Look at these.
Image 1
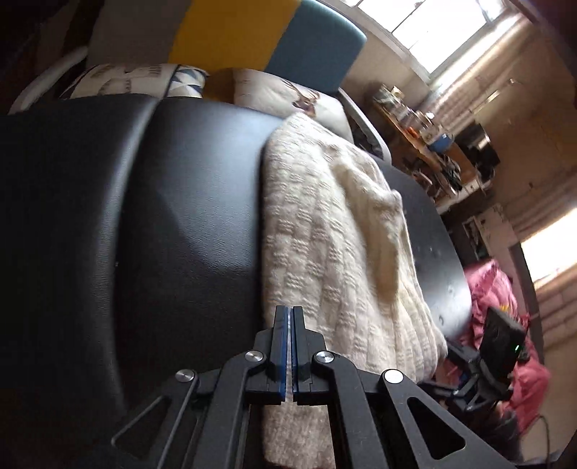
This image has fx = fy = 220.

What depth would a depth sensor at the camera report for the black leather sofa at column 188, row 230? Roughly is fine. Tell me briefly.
8 inches from the camera.
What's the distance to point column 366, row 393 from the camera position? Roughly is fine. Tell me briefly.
Looks like 2 inches.
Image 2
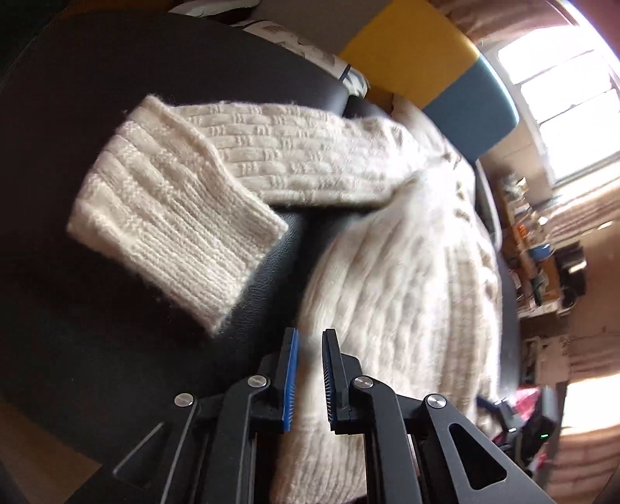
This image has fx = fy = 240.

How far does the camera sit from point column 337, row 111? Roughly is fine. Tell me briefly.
10 inches or so.
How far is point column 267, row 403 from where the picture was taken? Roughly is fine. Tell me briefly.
Close to 3 inches.
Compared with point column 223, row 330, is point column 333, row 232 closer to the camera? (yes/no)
No.
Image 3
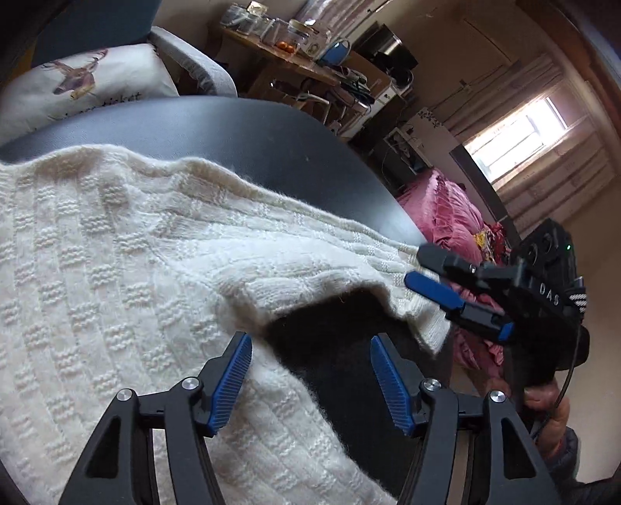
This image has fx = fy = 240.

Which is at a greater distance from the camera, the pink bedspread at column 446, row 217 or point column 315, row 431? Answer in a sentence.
The farther one is the pink bedspread at column 446, row 217.
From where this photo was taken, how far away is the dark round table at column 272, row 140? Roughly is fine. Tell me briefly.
Depth: 11 inches.
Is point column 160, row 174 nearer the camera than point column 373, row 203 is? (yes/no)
Yes.
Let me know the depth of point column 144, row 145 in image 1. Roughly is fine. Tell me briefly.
Around 8 inches.
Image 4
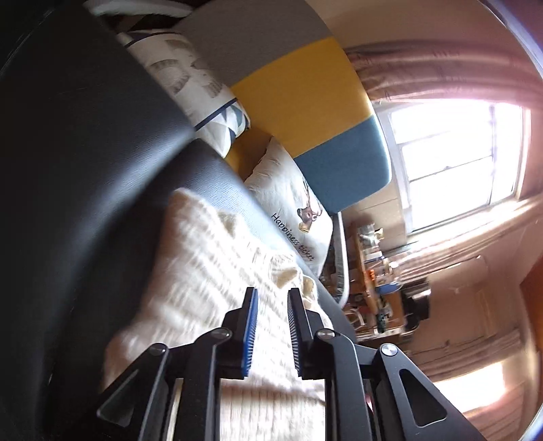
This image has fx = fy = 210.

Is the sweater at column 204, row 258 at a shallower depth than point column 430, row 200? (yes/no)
Yes.
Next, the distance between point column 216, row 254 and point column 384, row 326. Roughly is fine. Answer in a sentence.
It's about 78 inches.
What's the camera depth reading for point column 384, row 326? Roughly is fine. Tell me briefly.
Somewhere near 63 inches.
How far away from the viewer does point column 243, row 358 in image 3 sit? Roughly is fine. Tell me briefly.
Around 4 inches.
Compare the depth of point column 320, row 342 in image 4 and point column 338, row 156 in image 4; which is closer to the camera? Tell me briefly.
Point column 320, row 342 in image 4.
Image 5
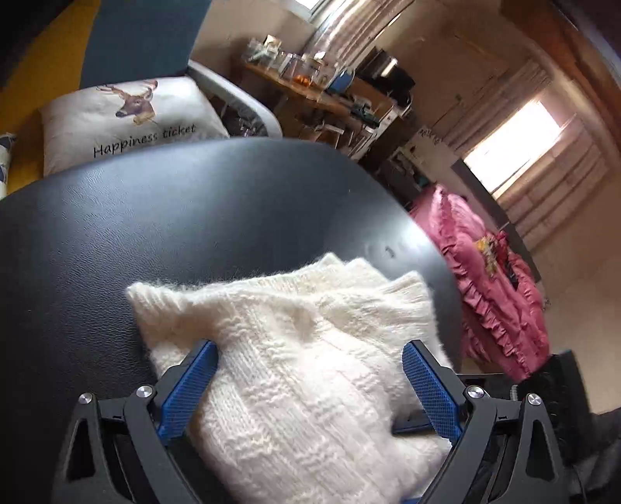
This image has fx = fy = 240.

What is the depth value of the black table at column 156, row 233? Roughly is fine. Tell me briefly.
Somewhere near 7 inches.
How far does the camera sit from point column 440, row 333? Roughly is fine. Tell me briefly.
13 inches, roughly.
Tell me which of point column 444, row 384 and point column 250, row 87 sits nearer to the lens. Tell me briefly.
Should be point column 444, row 384.
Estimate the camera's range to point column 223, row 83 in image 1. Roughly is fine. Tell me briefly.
26 inches, roughly.
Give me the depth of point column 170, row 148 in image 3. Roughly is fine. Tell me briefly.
Approximately 7 inches.
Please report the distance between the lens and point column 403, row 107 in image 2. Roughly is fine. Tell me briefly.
Roughly 25 inches.
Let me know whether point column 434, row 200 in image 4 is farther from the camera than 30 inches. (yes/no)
Yes.
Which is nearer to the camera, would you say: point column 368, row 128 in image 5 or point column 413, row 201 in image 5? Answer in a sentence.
Point column 368, row 128 in image 5 is nearer the lens.
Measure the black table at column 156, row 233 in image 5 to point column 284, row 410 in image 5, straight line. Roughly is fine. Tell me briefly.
Best guess: 7 inches.
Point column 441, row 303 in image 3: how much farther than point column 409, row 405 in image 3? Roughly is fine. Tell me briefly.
5 inches.
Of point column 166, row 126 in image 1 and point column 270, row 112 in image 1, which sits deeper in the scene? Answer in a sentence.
Point column 270, row 112 in image 1 is more distant.
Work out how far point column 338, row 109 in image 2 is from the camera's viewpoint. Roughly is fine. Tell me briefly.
10 inches.
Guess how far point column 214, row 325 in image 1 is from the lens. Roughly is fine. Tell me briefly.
7 inches, roughly.
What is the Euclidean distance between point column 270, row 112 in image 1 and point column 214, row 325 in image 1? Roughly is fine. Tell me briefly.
Best guess: 26 inches.
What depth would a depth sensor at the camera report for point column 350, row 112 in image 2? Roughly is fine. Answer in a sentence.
It's 10 inches away.
